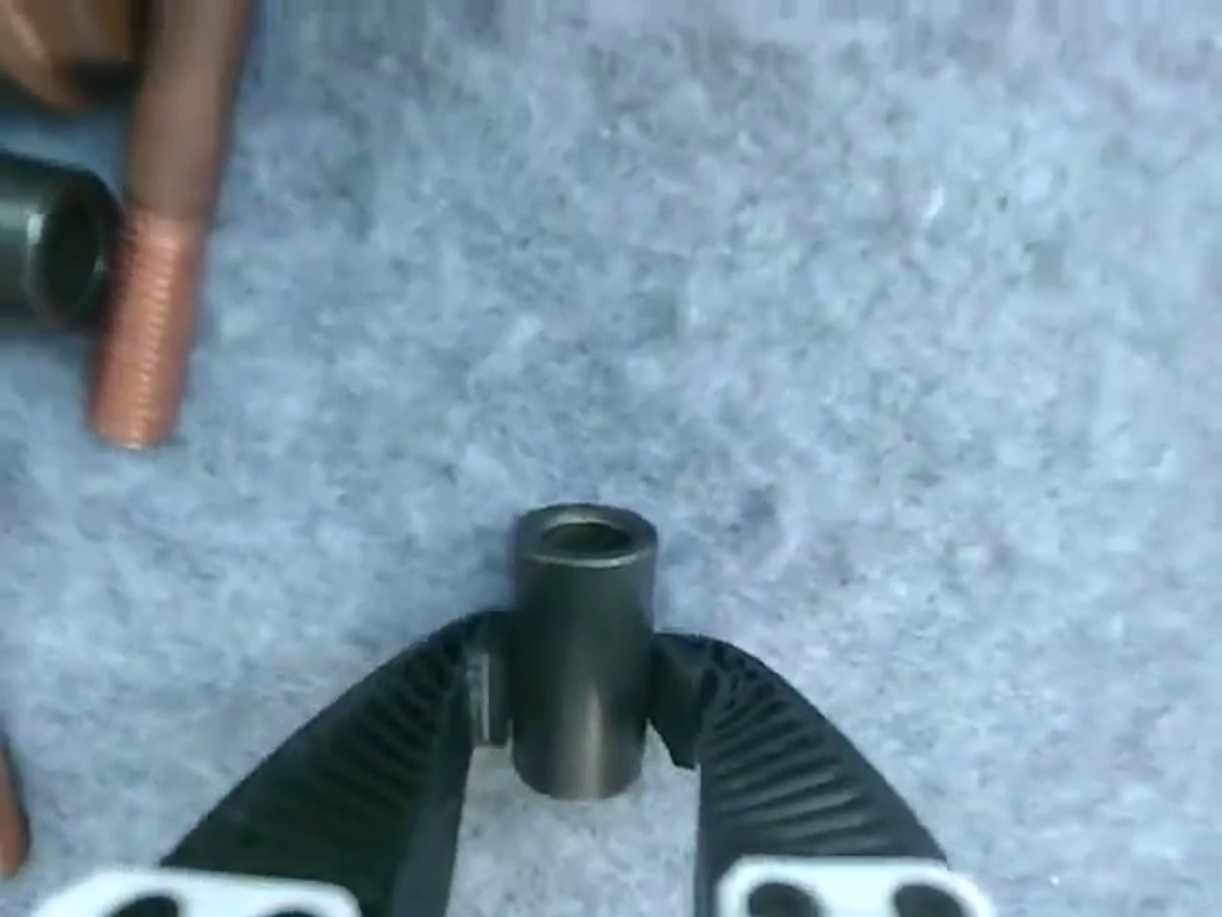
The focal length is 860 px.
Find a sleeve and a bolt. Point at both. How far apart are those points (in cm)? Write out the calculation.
Sleeve: pixel (50, 232), depth ≈ 9.8 cm
Bolt: pixel (163, 247), depth ≈ 10.6 cm
Difference in the image plane ≈ 0.9 cm
Depth difference = 10.6 - 9.8 = 0.8 cm
Total distance = sqrt(difference in the image plane^2 + depth difference^2) = sqrt(0.9^2 + 0.8^2) = 1.2 cm
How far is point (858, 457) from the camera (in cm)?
12.2
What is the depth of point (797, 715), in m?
0.098
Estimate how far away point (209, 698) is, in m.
0.133
